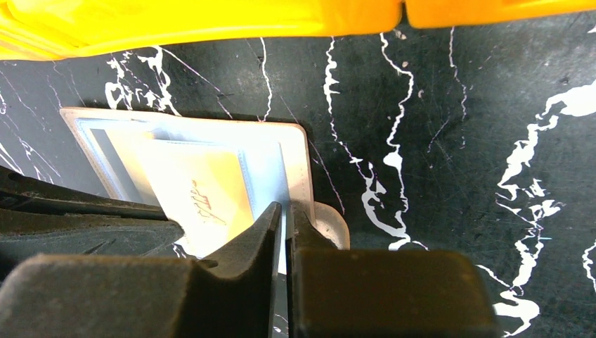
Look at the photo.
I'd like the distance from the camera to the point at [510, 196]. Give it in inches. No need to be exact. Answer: 4 in.
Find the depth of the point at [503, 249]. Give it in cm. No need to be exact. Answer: 12 cm.
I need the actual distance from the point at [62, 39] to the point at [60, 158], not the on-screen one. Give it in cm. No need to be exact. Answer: 18 cm.
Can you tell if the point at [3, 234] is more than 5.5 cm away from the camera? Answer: Yes.
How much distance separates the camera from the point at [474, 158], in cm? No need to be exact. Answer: 10 cm.
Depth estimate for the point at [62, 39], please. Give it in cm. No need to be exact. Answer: 10 cm.
